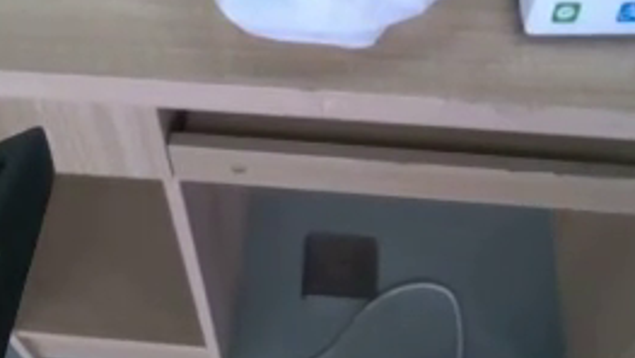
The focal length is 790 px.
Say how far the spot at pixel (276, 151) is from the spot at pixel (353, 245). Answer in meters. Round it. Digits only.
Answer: 0.62
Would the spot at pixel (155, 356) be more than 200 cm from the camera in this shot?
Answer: nope
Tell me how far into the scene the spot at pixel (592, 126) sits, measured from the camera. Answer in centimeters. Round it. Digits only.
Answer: 51
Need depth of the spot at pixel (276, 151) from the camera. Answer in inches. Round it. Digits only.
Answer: 23
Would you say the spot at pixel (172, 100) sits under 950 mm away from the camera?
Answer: yep
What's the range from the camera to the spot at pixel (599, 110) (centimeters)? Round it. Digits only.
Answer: 50
